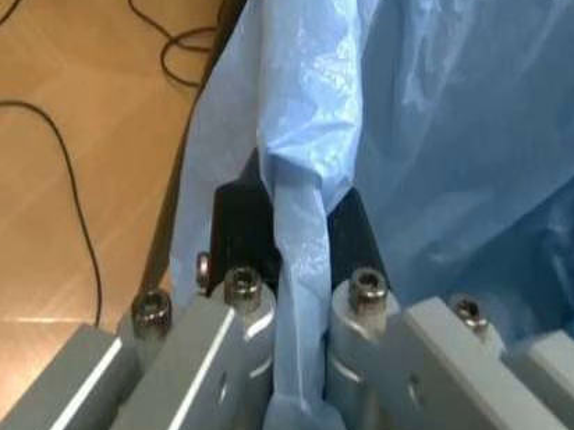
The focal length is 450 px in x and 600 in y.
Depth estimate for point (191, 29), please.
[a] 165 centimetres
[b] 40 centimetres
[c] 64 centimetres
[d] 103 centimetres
[d]
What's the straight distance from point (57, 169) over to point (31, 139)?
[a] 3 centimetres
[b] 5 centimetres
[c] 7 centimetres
[c]
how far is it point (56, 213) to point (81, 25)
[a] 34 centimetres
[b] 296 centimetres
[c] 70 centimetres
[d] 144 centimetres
[a]
